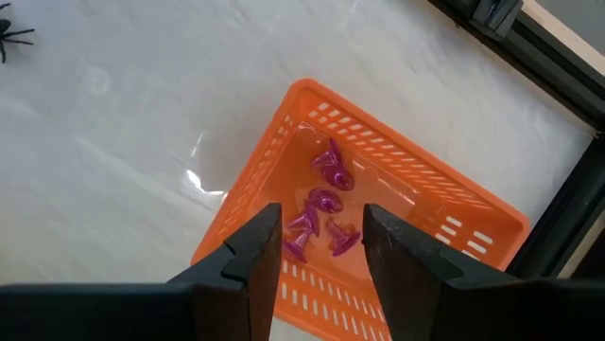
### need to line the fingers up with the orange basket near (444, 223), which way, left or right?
right

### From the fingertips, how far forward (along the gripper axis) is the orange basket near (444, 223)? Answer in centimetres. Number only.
9.2

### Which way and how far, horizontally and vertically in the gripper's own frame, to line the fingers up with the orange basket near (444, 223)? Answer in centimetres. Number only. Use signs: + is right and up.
[9.0, -5.5]

